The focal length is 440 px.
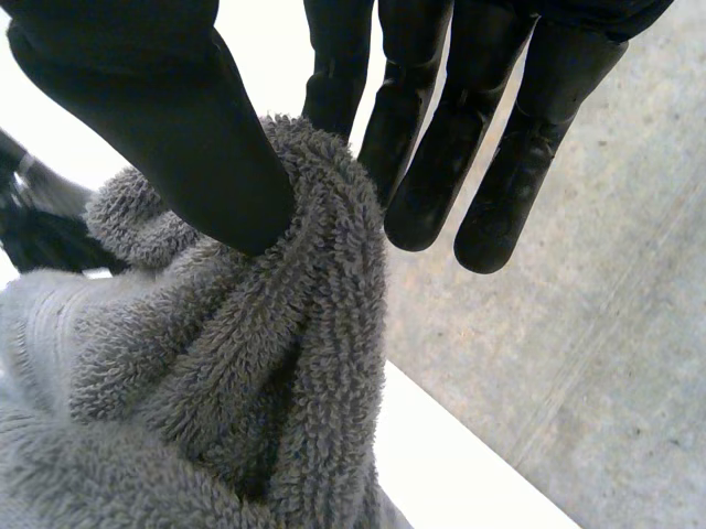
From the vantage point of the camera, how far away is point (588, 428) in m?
0.598

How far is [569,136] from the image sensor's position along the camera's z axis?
0.680m

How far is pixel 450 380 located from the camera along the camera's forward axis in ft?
2.431

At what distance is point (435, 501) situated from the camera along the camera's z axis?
1.596 ft

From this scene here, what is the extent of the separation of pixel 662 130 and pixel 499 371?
1.378 feet

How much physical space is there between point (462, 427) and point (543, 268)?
286mm

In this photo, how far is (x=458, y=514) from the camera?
0.486m

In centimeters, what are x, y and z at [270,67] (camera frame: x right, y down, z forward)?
(-18.7, -46.2, 103.4)

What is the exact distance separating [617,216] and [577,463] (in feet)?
1.157

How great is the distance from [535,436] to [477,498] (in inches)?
6.39

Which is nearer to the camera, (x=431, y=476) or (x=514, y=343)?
(x=431, y=476)

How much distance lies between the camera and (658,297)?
572mm

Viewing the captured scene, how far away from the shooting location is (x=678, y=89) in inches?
23.43

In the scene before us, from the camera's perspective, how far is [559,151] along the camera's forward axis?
685 millimetres

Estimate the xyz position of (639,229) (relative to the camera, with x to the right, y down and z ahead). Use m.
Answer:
(0.403, -0.043, 0.598)

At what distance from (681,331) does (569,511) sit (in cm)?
28.8

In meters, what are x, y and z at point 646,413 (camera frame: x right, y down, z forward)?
(0.387, 0.199, 0.558)

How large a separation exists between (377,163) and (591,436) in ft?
2.039

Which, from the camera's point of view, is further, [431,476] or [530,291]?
[530,291]

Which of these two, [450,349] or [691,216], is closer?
[691,216]

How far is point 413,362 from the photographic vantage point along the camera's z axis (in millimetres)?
793
